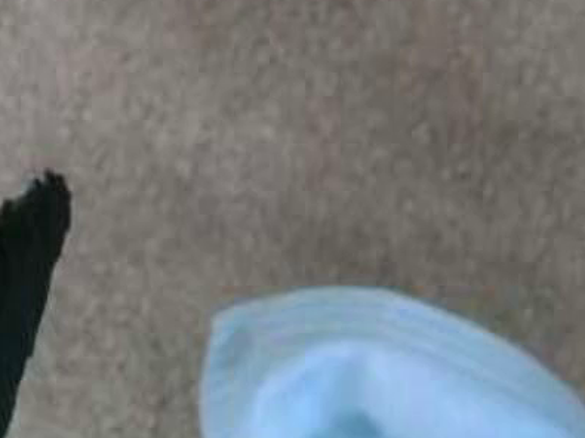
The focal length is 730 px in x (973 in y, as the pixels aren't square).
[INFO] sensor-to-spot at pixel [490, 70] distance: 15.5 centimetres.
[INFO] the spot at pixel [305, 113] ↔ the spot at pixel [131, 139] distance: 3.7 centimetres.
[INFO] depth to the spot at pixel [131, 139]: 15.4 centimetres.
